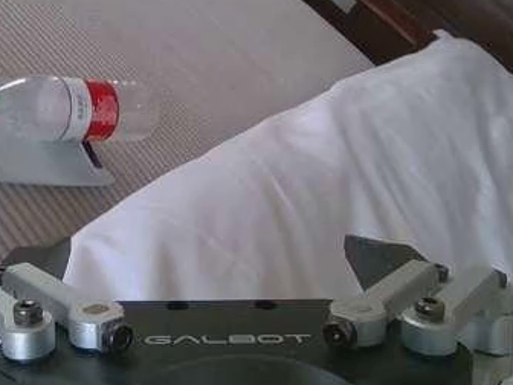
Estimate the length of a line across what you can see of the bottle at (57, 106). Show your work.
True span: about 6.0 cm
Opposite edges: (57, 140), (58, 77)
Span in pixels = sqrt((58 - 57)^2 + (140 - 77)^2) = 63 px
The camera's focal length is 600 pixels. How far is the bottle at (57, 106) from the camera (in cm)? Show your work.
Depth = focal length * true span / span in pixels = 600 * 6.0 / 63 = 57.1 cm
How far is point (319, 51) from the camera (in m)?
1.386
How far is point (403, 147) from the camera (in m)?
0.643
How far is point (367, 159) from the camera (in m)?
0.555
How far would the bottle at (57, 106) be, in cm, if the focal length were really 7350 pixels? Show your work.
Depth = focal length * true span / span in pixels = 7350 * 6.0 / 63 = 700.0 cm
